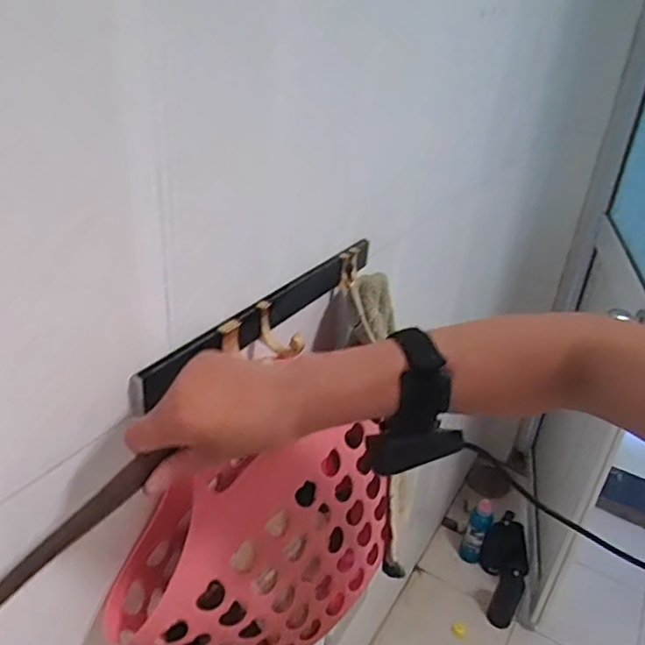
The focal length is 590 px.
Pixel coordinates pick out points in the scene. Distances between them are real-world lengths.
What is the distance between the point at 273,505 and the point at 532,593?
1302mm

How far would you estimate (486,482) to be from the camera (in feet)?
6.163

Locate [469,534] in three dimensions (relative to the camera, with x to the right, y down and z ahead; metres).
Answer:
(0.406, 0.586, 1.630)

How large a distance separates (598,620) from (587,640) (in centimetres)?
6.5

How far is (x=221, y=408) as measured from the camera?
38.8 cm

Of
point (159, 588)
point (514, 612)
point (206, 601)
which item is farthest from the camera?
point (514, 612)

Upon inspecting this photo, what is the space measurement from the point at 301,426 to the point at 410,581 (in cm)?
137.4

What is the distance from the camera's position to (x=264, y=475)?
1.684 feet

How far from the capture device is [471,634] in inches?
58.17

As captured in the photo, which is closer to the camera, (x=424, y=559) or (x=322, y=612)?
(x=322, y=612)

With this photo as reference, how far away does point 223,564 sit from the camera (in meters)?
0.498

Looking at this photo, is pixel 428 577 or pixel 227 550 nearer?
pixel 227 550

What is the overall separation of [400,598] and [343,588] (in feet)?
3.482

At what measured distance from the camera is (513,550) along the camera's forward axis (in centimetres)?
159.4

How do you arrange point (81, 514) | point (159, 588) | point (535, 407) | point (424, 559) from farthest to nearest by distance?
point (424, 559) > point (159, 588) > point (535, 407) > point (81, 514)

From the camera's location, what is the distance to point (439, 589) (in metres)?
1.574

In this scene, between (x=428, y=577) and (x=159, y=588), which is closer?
(x=159, y=588)

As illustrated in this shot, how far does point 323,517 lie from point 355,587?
0.321 ft

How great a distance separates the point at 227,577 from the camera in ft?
1.640

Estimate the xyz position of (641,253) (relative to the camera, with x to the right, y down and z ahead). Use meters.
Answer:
(0.935, -0.202, 1.729)

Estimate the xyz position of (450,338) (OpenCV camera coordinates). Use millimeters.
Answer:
(93, 12, 428)

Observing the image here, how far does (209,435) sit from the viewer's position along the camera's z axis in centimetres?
38.5

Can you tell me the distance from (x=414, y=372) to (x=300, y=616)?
30.0 centimetres
